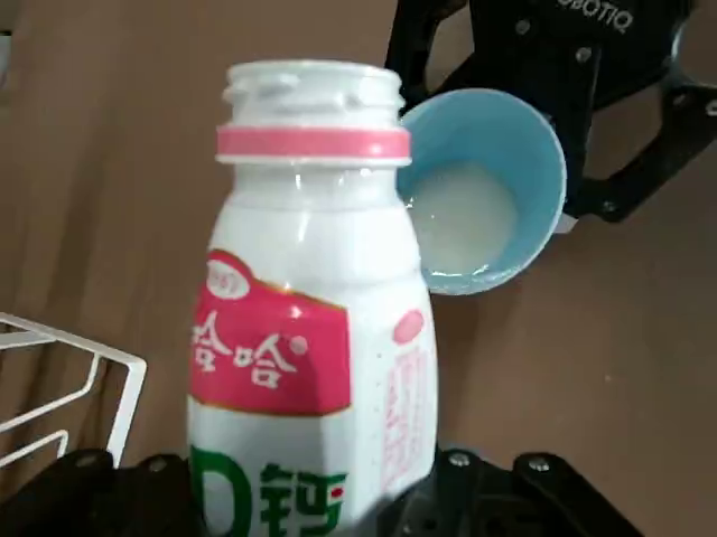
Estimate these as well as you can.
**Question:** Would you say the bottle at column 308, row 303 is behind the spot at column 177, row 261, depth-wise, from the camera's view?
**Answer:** No

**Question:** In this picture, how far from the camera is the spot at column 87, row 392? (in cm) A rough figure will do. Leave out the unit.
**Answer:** 27

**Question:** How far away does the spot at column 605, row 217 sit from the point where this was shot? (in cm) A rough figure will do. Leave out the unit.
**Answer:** 19

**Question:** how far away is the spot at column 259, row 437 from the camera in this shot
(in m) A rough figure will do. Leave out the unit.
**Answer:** 0.08

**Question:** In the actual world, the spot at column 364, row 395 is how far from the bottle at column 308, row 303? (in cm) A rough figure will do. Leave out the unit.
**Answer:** 2

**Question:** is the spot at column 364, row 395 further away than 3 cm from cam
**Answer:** Yes

